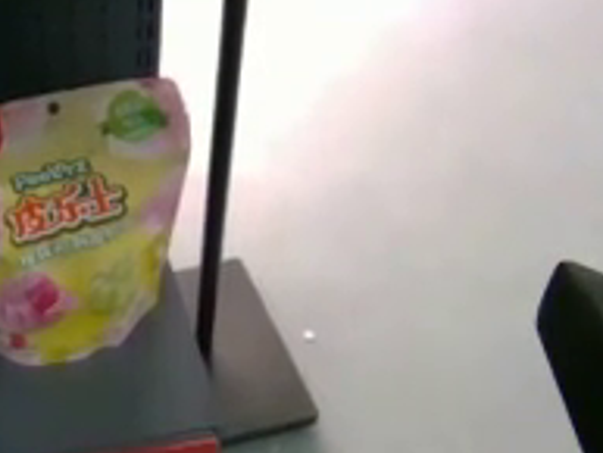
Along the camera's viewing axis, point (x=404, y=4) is 204.6 centimeters out.
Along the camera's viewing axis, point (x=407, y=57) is 195.4 centimeters out.
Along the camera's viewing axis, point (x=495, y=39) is 202.7 centimeters out.
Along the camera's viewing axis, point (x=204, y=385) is 74.3 centimeters out.
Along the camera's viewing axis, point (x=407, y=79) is 191.7 centimeters out.
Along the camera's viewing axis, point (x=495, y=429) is 142.7 centimeters out.
